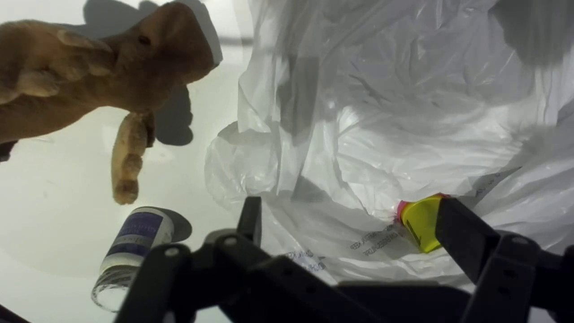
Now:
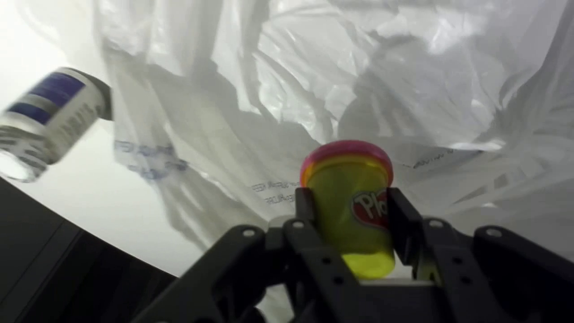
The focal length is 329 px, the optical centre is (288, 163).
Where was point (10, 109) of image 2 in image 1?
[113, 252]
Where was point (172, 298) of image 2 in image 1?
on the gripper
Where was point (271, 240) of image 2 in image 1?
on the gripper
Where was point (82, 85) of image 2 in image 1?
[161, 217]
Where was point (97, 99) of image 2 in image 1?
[171, 226]
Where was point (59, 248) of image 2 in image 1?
out of view
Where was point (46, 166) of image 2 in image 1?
hidden
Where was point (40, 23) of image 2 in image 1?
hidden
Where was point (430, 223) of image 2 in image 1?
on the gripper
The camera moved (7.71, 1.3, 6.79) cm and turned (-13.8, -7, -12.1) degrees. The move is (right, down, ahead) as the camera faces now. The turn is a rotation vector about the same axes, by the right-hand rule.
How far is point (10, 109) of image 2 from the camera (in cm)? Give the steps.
Same point in image 1: (113, 252)
Lens distortion: small
Corrected for the turn = (113, 252) rotated by (13.8, 7, 12.1) degrees = (159, 137)
Parallax in x = 159 − 10 = 149 px
Pixels from centre = 159 − 288 = -129 px
Depth = (focal length × move right − pixels from centre × move ahead) / parallax = (329 × 7.71 − (-129) × 6.79) / 149 = (2536.59 − (-875.91)) / 149 = 3412.5 / 149 = 22.9 cm
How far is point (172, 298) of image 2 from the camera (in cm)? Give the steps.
Same point in image 1: it moves with the camera, so can't triangulate
Estimated depth ≈ 8.7 cm
